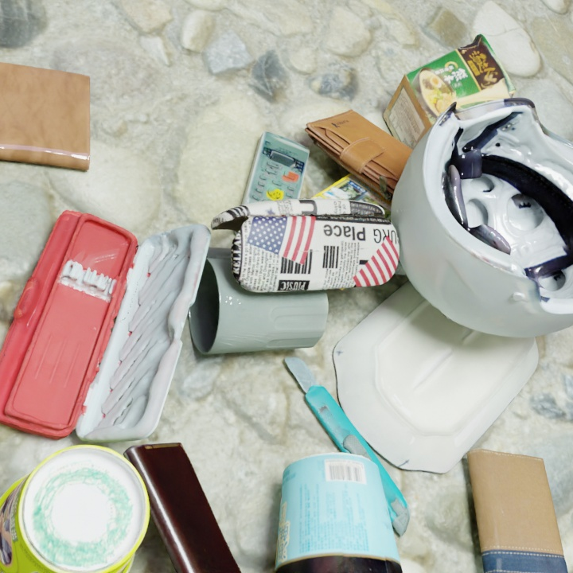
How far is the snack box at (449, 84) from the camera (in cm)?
83.5
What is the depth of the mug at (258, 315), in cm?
66.0
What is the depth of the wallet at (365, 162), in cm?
77.8
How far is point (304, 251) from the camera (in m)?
0.590
